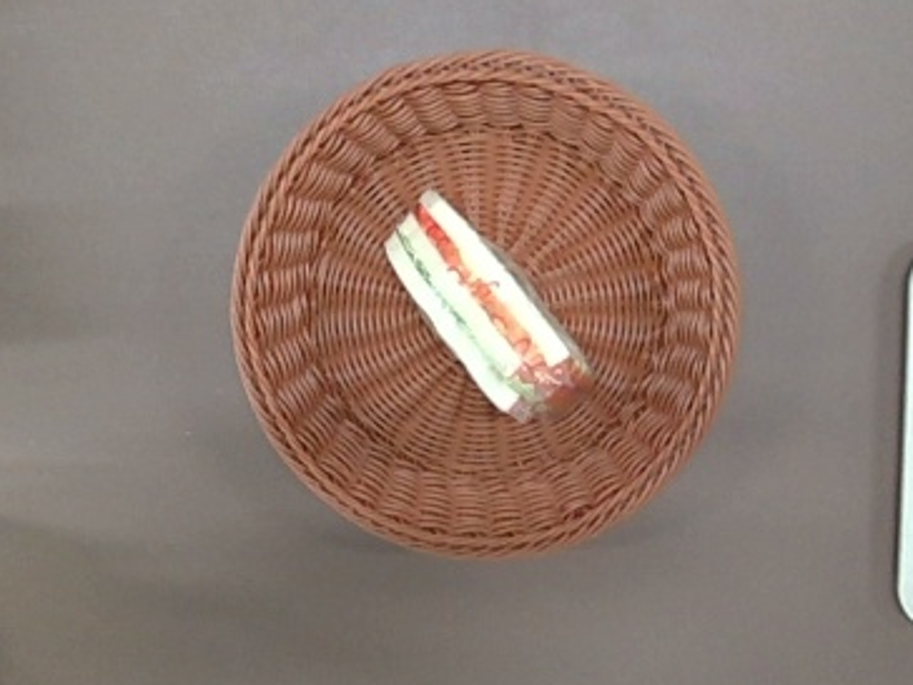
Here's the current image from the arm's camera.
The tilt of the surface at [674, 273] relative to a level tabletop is 54°.
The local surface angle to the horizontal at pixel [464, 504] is 49°.
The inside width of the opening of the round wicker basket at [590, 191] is 274 millimeters.
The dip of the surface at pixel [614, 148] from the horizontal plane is 58°.
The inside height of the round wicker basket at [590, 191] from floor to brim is 46 millimeters.
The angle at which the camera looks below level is 82°.
